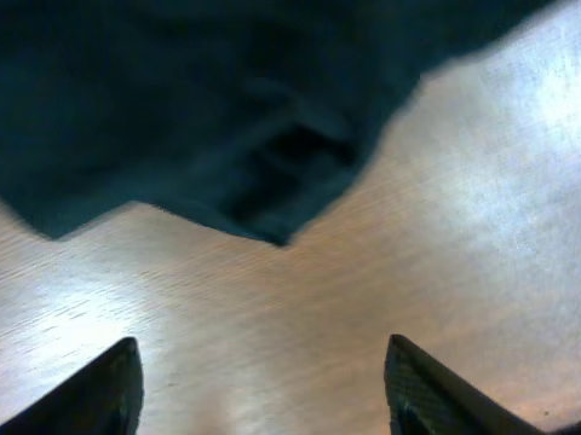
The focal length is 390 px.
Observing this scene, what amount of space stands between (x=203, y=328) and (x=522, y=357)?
0.601 feet

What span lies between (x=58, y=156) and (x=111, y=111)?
25mm

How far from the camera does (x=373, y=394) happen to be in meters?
0.23

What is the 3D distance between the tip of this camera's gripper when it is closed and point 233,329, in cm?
9.6

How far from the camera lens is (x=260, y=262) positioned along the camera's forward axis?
0.17 meters

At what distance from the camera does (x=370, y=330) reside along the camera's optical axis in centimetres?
20.1

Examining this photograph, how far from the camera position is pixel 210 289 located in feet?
0.56

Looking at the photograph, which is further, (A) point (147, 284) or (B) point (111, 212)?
(A) point (147, 284)

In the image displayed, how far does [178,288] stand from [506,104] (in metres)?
0.15

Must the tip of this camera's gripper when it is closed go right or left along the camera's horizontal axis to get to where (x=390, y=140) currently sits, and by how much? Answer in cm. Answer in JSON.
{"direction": "right", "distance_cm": 4.4}

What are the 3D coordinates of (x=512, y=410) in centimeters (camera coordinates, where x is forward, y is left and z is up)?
(26.2, -14.4, -12.6)

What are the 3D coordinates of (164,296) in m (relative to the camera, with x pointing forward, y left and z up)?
(0.170, 0.056, -0.035)

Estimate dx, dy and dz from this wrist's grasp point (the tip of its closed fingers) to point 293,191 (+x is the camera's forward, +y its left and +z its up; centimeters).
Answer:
(5.0, -0.8, 4.3)

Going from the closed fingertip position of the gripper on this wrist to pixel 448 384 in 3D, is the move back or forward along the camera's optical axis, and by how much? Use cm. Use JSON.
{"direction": "back", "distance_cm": 2.5}

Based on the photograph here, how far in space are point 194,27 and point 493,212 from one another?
5.52 inches

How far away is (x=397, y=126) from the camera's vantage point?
145mm

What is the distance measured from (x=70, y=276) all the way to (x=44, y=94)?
0.246ft

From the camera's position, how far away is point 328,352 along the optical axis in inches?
8.06

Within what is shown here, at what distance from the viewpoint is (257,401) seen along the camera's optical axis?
0.716 feet

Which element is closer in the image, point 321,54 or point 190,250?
point 321,54

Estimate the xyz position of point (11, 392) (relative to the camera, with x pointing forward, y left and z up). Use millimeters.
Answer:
(186, 140, -88)

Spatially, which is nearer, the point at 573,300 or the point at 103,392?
the point at 103,392

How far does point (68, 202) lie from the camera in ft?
0.45

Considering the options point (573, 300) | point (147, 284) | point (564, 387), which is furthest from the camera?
point (564, 387)

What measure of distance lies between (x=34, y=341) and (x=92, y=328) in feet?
0.09

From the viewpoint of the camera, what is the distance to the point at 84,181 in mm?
133

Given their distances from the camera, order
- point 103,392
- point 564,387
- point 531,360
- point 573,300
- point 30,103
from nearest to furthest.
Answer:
point 103,392, point 30,103, point 573,300, point 531,360, point 564,387
